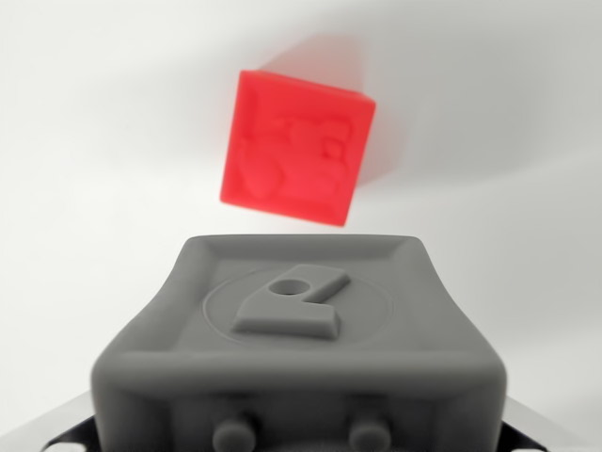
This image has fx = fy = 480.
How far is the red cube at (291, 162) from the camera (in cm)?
19.3
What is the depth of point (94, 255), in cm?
26.1
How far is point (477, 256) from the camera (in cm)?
26.0
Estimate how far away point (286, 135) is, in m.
0.189
